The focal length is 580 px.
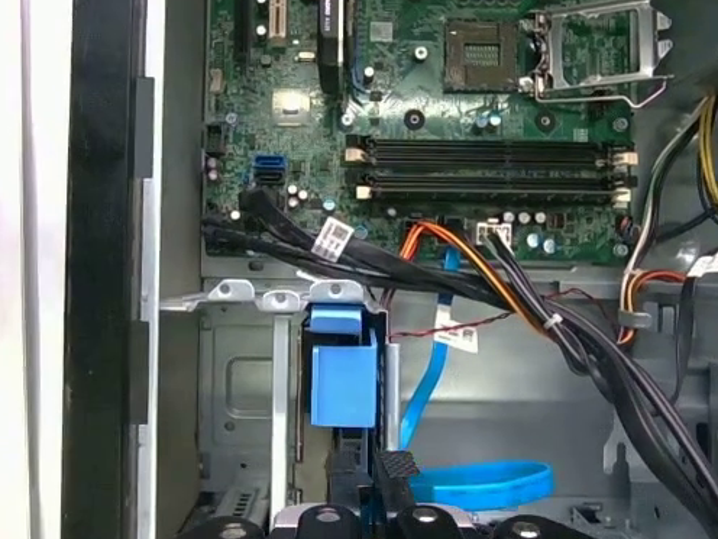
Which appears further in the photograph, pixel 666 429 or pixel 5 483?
pixel 5 483

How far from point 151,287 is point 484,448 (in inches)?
9.66

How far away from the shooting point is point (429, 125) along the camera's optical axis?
333 mm

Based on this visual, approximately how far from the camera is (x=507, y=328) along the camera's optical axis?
353 millimetres

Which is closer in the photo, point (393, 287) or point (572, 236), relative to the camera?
point (393, 287)

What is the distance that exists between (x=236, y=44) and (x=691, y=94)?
0.841ft

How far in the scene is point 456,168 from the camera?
1.065 feet

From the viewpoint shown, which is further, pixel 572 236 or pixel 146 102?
pixel 572 236

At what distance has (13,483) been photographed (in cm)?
34.4

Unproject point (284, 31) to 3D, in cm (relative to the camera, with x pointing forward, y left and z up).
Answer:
(31.7, 4.2, 13.4)

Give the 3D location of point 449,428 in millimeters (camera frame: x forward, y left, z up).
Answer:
(350, -54, -95)

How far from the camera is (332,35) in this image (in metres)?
0.262

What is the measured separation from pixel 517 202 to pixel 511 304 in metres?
0.073

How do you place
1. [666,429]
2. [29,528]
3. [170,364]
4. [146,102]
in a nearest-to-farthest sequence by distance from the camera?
[146,102] → [666,429] → [170,364] → [29,528]

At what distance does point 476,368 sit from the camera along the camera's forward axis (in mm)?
352

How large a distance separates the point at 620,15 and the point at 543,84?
62 millimetres

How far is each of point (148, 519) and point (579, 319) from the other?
0.210 meters

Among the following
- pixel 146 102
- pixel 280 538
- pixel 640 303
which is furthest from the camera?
pixel 640 303

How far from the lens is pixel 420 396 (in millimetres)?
280

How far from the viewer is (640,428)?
236 mm

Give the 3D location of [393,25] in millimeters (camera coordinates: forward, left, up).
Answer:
(333, -20, 142)

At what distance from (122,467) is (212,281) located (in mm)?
174

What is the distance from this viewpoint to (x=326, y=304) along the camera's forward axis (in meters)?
0.191
